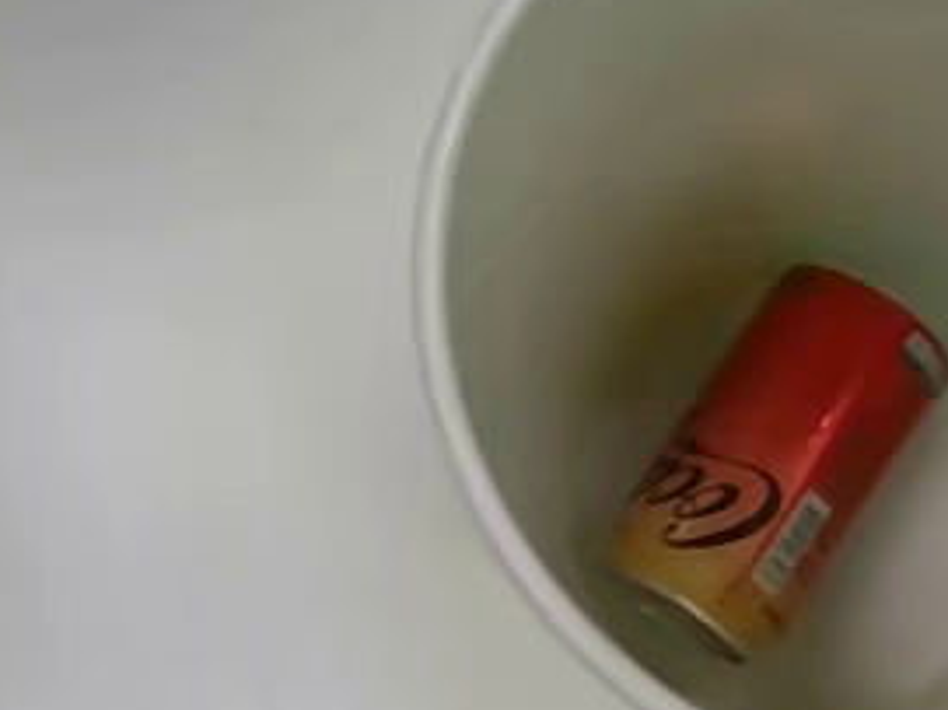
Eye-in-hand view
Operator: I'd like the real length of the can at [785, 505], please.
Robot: Somewhere around 12.2 cm.
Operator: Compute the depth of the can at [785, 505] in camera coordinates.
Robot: Estimated at 42.5 cm.
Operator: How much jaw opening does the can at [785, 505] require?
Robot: Roughly 6.3 cm.
